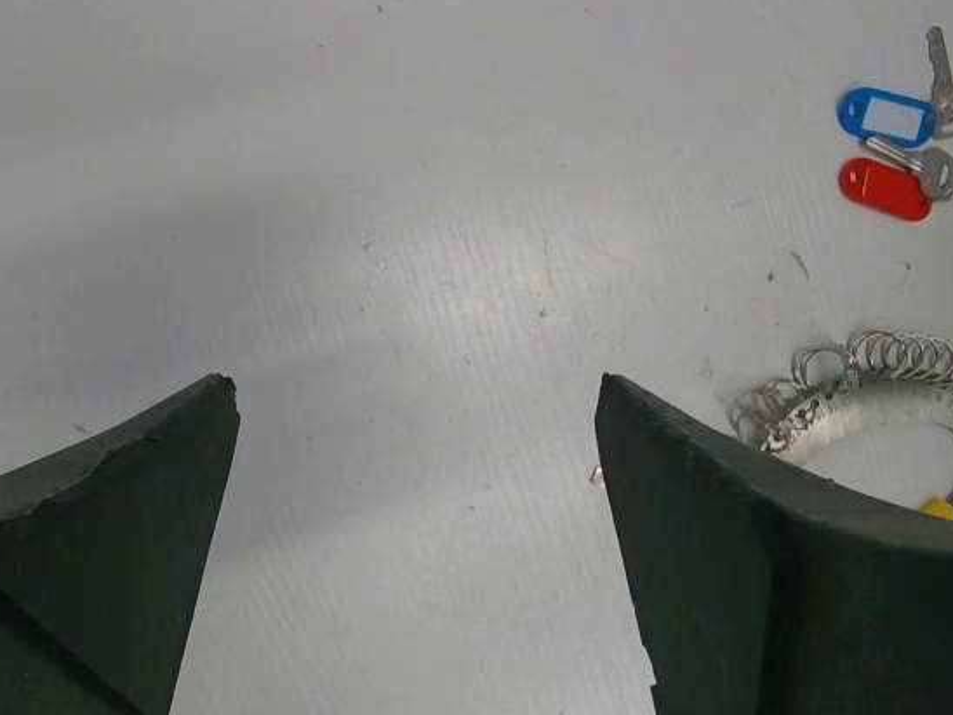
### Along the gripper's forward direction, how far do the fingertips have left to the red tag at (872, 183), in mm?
About 166 mm.

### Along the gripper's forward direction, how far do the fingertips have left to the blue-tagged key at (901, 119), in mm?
About 190 mm.

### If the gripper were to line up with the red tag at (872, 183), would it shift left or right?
Right.

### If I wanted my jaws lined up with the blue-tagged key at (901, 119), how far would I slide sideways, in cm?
Right: 22.4 cm.

